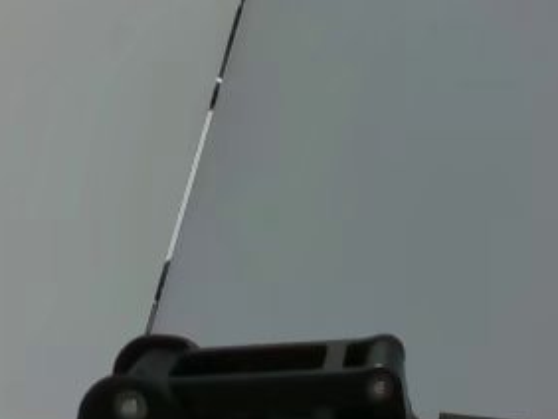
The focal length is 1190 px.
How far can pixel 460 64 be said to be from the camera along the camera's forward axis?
28.65 inches

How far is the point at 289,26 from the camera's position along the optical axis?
879 mm

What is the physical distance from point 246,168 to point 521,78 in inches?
9.89

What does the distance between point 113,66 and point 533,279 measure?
1.203 ft

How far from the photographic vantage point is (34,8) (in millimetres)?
822

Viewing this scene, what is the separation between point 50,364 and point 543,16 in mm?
417

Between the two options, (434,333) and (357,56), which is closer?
(434,333)

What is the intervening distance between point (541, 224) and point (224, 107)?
1.106 ft

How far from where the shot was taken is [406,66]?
0.765m

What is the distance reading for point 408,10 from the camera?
780mm

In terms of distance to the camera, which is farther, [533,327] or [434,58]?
[434,58]

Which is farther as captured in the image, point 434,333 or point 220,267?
point 220,267

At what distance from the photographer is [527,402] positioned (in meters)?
0.617

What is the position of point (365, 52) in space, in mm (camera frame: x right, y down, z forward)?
(58, -106, 803)

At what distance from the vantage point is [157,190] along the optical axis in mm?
890

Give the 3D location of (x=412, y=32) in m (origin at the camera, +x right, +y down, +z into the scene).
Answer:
(0.086, -0.115, 0.771)

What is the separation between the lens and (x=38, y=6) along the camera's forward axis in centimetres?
82.3

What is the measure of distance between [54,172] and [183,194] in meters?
0.107

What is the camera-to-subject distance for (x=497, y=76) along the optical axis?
70.1cm

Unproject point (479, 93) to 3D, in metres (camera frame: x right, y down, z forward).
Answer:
(0.119, -0.069, 0.707)

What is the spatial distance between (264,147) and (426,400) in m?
0.260
